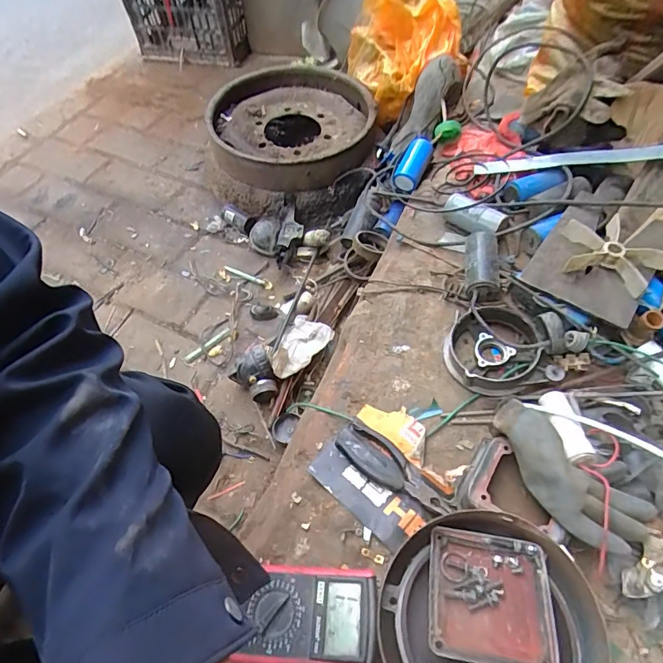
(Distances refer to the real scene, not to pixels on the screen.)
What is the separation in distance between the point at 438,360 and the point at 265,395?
0.321m

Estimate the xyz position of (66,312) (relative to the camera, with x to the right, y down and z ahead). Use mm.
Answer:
(-158, -12, 271)

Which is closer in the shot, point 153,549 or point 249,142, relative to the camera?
point 153,549

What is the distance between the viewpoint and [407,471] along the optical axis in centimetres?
56.7

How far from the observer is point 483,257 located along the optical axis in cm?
70.1

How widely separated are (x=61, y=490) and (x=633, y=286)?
0.686 metres

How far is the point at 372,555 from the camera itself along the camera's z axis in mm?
520

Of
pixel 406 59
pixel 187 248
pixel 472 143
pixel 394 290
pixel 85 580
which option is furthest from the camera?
pixel 406 59

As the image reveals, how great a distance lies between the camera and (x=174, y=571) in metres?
0.221

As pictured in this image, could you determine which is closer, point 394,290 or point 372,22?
point 394,290

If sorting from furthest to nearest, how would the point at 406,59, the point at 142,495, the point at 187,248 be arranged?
the point at 406,59, the point at 187,248, the point at 142,495

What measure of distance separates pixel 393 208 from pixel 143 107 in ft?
3.651

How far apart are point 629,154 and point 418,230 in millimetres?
367

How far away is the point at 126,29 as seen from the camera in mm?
2278

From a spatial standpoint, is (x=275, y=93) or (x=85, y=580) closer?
(x=85, y=580)

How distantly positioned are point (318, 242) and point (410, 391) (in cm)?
47.9

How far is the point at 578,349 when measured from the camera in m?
0.611

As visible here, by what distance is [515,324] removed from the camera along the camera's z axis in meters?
0.665

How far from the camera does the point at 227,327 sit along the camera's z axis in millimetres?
927

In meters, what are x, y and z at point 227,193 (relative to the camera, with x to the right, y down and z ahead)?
(-0.260, -0.346, 1.137)

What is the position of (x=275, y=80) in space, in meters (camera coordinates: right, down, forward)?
(-0.168, -0.758, 1.369)

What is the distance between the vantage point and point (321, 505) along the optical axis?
1.844 ft

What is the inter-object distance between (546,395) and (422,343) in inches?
7.30
